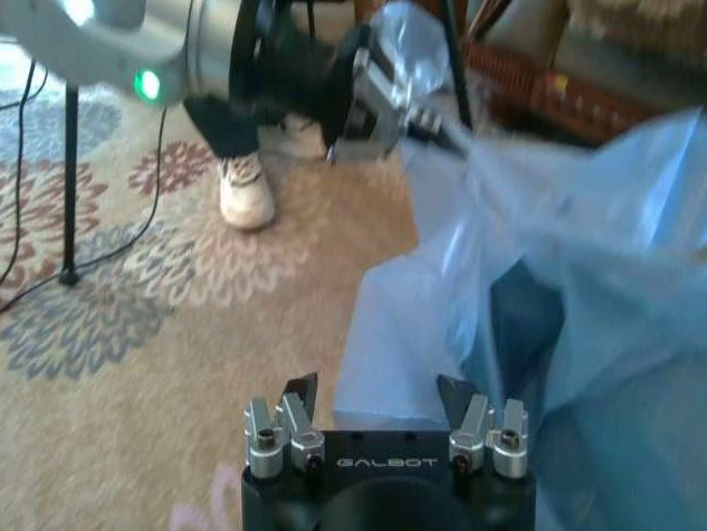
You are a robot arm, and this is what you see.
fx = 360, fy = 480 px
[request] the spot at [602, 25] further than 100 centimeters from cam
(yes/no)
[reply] No
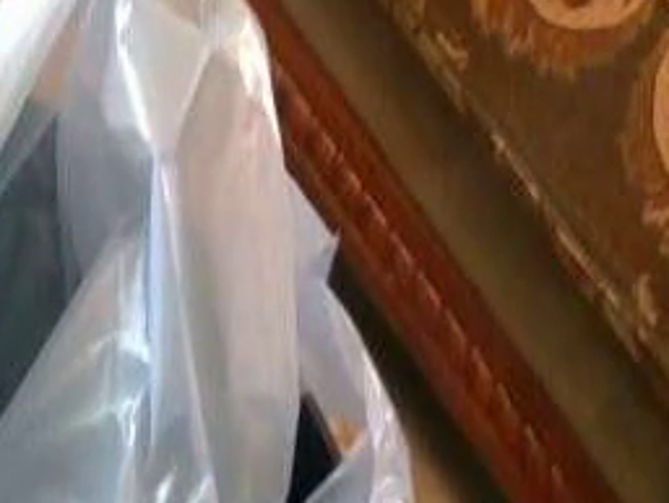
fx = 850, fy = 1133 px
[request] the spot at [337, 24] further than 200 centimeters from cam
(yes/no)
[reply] No
